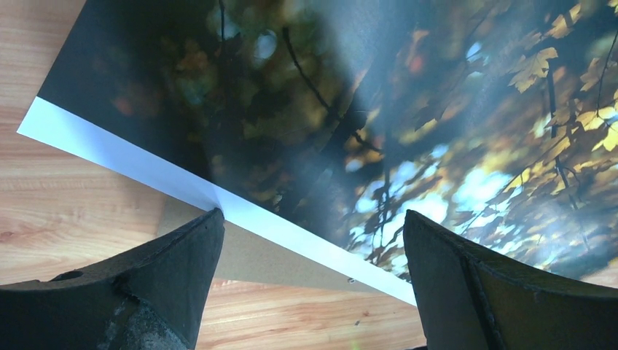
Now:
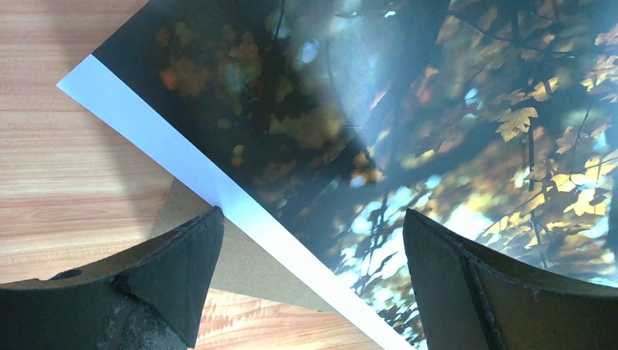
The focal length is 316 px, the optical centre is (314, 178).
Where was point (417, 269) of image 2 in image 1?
on the gripper
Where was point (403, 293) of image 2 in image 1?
hidden
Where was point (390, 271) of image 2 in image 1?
hidden
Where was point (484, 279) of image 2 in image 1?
on the gripper
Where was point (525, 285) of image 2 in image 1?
on the gripper
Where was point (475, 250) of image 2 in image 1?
on the gripper
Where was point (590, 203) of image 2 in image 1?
out of view
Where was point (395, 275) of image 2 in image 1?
hidden
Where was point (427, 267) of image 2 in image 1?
on the gripper
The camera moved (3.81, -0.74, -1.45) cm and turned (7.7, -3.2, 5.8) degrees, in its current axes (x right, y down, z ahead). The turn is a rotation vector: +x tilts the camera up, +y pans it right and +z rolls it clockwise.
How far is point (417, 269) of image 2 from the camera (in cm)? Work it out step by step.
Match in image 1: it moves with the camera, so can't triangulate
Estimated depth ≈ 12.7 cm
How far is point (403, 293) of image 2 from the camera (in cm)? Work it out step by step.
Match in image 1: hidden, so can't triangulate
Estimated depth ≈ 21.4 cm
